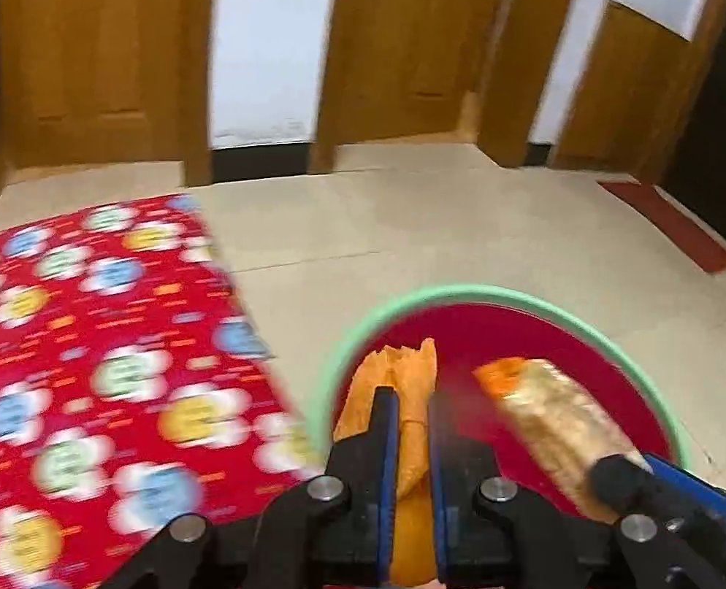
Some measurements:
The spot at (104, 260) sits 0.28 m from the camera.
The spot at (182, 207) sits 0.34 m from the camera.
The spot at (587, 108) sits 1.79 m from the camera.
